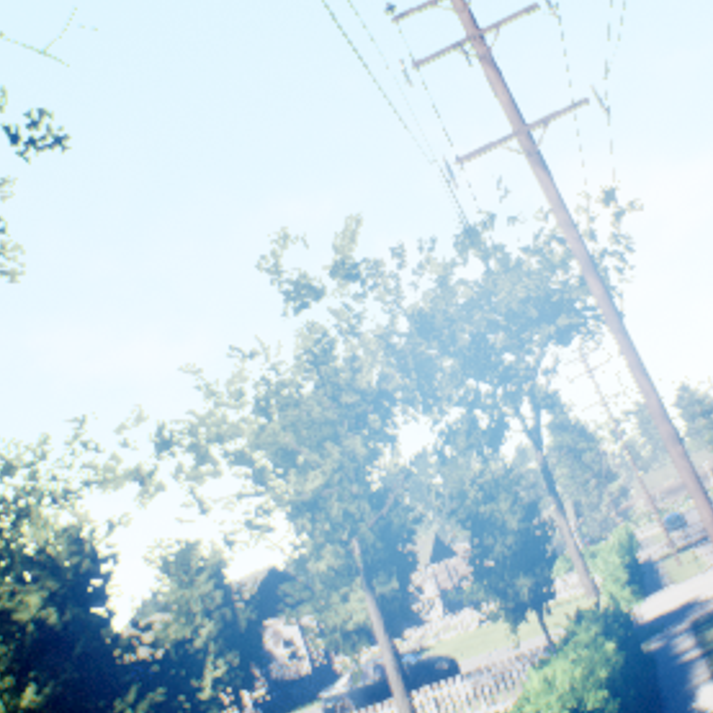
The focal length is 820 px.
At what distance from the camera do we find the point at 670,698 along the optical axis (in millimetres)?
15901

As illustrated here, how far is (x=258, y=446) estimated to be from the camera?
739 inches

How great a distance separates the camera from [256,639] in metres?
27.3

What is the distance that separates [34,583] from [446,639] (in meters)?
42.0

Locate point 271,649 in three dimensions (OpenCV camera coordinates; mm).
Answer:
(-5033, 19046, 56531)

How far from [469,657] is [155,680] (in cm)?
2729

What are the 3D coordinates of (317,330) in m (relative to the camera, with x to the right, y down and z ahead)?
(-0.60, -0.50, 15.55)

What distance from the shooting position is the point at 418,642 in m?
49.5

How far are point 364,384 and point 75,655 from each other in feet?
21.2

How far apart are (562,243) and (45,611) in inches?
1649

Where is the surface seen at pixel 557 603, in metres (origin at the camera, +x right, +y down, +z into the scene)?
(12.07, 14.48, 48.09)

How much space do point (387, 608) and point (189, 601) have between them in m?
6.41

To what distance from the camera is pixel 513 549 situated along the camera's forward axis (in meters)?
23.7

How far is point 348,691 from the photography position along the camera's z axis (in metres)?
30.0

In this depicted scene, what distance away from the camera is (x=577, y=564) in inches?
1775

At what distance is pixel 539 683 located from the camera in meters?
11.9

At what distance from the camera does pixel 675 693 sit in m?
16.1
